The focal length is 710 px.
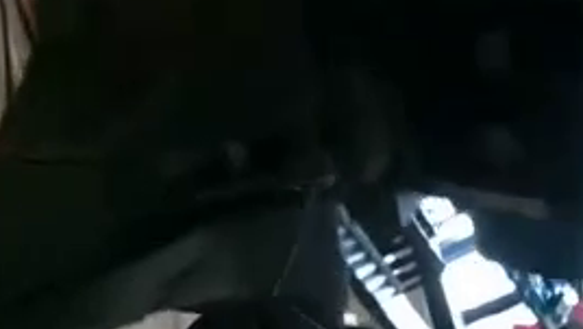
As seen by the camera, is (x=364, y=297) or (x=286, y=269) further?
(x=364, y=297)

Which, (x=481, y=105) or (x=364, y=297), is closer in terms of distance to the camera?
(x=481, y=105)

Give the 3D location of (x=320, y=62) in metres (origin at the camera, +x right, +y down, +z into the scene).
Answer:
(0.005, -0.019, 0.137)

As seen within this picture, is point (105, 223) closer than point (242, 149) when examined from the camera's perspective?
Yes

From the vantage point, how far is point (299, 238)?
13.9cm

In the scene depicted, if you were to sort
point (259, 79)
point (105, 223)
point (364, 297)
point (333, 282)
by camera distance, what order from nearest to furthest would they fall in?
1. point (105, 223)
2. point (259, 79)
3. point (333, 282)
4. point (364, 297)

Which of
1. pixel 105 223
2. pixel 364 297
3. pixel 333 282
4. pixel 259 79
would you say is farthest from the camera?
pixel 364 297

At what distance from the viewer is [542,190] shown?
0.14 m

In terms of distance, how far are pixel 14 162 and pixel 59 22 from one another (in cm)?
3.9

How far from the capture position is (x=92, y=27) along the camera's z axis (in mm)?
134

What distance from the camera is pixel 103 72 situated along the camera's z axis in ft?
0.41

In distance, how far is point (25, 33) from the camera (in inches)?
10.45

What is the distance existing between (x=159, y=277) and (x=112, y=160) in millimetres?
23

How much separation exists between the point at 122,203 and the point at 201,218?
0.02 m

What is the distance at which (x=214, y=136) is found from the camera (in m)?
0.12

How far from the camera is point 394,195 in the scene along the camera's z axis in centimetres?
15.6

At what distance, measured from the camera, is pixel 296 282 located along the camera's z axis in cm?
13.9

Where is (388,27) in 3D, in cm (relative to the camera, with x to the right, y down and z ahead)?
(1.8, -2.6, 14.4)

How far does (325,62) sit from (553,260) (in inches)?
2.43

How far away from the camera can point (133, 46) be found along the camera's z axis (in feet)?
0.42

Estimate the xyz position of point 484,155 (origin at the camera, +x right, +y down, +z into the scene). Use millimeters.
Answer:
(37, -1, 145)
